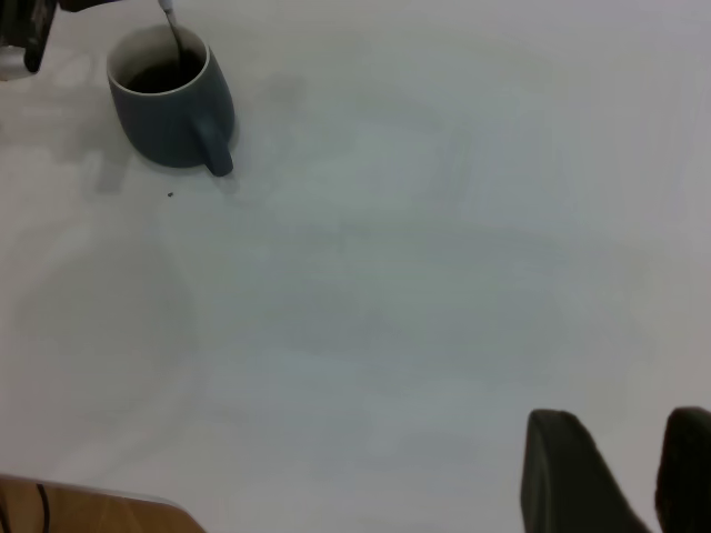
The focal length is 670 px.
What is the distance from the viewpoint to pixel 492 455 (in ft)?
1.55

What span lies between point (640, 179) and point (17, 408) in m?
0.53

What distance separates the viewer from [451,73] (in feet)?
2.15

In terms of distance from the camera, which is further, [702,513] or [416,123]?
[416,123]

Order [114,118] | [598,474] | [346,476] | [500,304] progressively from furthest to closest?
1. [114,118]
2. [500,304]
3. [346,476]
4. [598,474]

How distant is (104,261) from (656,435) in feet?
1.42

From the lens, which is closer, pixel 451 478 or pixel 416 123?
pixel 451 478

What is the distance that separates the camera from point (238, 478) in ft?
1.51

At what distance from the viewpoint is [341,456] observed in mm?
469

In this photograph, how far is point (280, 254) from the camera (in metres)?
0.55

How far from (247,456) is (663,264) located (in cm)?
36.1

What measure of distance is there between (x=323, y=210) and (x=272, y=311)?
10.3cm

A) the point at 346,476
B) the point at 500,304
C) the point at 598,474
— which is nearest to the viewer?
the point at 598,474

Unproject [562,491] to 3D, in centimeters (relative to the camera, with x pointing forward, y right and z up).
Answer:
(9.5, 3.0, -3.1)

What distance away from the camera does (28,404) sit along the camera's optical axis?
48.3 centimetres

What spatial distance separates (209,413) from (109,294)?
0.13 metres

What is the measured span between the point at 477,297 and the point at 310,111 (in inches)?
9.30

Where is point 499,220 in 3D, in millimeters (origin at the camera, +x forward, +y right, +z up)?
(570, 126, 44)

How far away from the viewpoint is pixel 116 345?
507 mm

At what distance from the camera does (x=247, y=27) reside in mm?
681

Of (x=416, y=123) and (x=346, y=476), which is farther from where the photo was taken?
(x=416, y=123)

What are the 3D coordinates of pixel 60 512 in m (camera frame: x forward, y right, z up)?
(0.448, -0.190, -0.158)

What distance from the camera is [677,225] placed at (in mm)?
571
